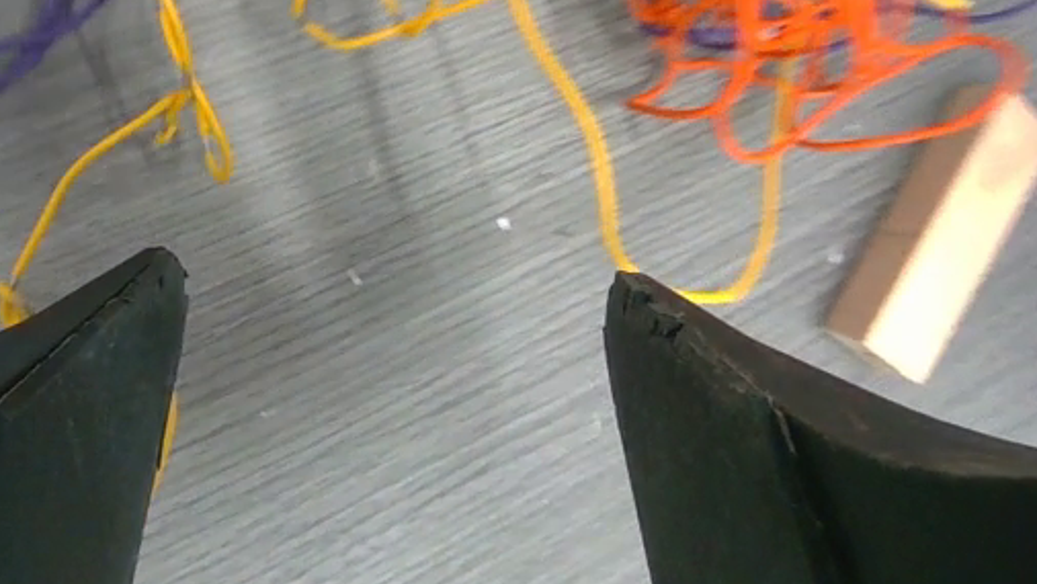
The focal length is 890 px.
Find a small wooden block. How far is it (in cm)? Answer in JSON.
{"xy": [956, 207], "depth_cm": 21.9}
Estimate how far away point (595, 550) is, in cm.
21.2
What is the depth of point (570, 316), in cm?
20.1
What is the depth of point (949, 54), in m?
0.23
